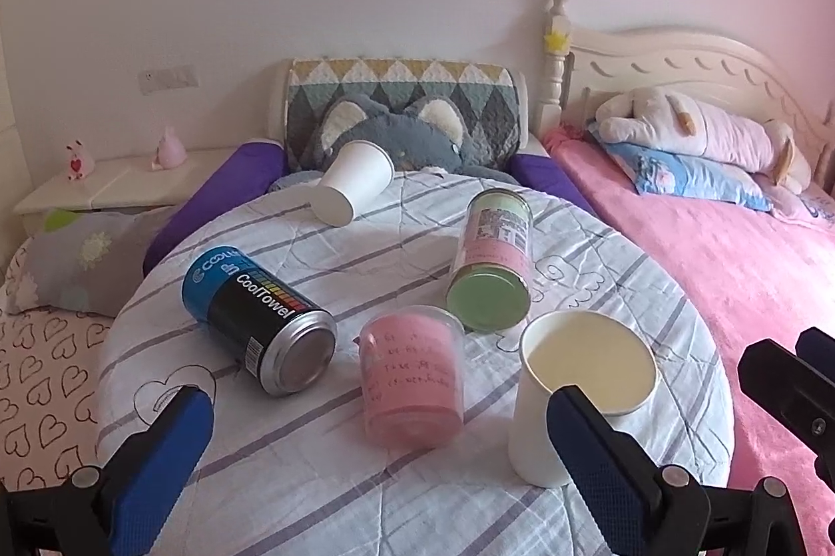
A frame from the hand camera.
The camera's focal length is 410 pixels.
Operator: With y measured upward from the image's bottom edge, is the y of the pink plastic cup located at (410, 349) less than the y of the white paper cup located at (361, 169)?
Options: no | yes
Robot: yes
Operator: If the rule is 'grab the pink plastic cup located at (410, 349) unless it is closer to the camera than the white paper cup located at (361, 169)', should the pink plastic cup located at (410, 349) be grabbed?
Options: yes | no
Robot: no
